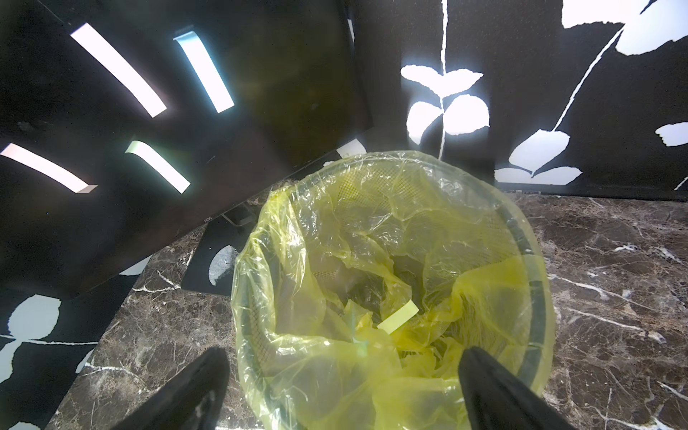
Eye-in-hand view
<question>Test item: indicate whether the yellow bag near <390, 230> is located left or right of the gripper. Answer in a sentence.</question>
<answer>To grasp the yellow bag near <390, 230>, the jaws have to slide right.</answer>
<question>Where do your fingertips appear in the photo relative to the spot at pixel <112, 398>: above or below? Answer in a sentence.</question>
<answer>The fingertips appear above the spot at pixel <112, 398> in the photo.</answer>
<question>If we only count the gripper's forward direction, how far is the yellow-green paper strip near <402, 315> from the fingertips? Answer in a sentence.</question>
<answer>Along the tool axis, the yellow-green paper strip near <402, 315> sits beyond the tool tip by 21.3 centimetres.</answer>
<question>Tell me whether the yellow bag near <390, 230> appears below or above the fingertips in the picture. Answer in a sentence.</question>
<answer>The yellow bag near <390, 230> appears above the fingertips in the picture.</answer>
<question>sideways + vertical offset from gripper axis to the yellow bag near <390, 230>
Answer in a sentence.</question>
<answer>It's 6.7 centimetres to the right and 7.2 centimetres down in the gripper's frame.</answer>
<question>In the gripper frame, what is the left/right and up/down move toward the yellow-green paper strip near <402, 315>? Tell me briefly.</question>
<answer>Move 9.4 centimetres to the right and 20.3 centimetres down.</answer>
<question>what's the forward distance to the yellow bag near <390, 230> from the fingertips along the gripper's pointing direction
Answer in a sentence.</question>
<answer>Counting only the direction the gripper points, the yellow bag near <390, 230> is ahead of the jaw tips by 23.2 centimetres.</answer>
